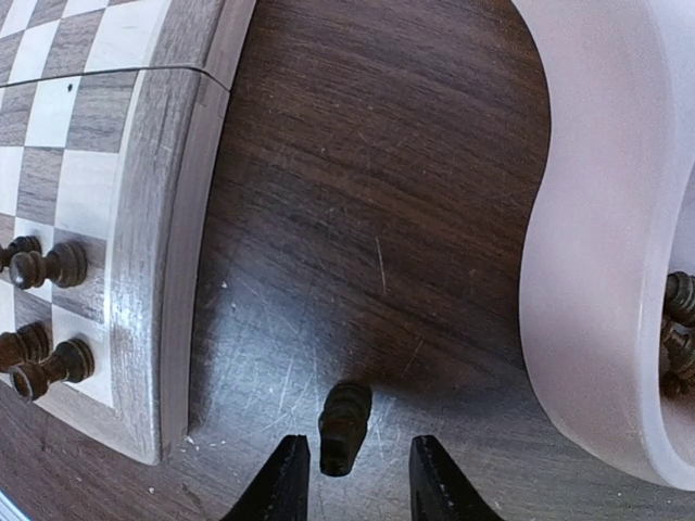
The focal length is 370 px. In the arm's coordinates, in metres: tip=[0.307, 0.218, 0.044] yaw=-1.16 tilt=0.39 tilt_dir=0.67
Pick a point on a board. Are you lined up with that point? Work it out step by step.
Board: pixel (112, 127)
Spot straight below the gripper: (361, 440)
Gap right in the image ~ -0.081 m
Gap up in the image ~ 0.099 m
Image right, in the arm's axes = (cos(yaw), sin(yaw)) = (cos(-1.16), sin(-1.16)) = (0.399, -0.917)
Image up, in the arm's axes = (-sin(yaw), cos(yaw)) = (0.917, 0.399)
Move = gap right * image right + gap up * image up = -0.081 * (0.399, -0.917) + 0.099 * (0.917, 0.399) = (0.058, 0.114) m
New position = tip + move = (0.307, 0.218) + (0.058, 0.114) = (0.365, 0.332) m
Length of the move = sqrt(0.058**2 + 0.114**2) = 0.128 m
Lined up (within 0.02 m)? 0.128 >= 0.02, so no
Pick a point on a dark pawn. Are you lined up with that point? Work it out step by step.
Dark pawn: pixel (63, 266)
Spot straight below the gripper: (361, 440)
Gap right in the image ~ -0.097 m
Gap up in the image ~ 0.053 m
Image right, in the arm's axes = (cos(yaw), sin(yaw)) = (cos(-1.16), sin(-1.16)) = (0.399, -0.917)
Image up, in the arm's axes = (-sin(yaw), cos(yaw)) = (0.917, 0.399)
Move = gap right * image right + gap up * image up = -0.097 * (0.399, -0.917) + 0.053 * (0.917, 0.399) = (0.010, 0.110) m
New position = tip + move = (0.307, 0.218) + (0.010, 0.110) = (0.317, 0.328) m
Length of the move = sqrt(0.010**2 + 0.110**2) = 0.110 m
Lined up (within 0.02 m)? 0.110 >= 0.02, so no
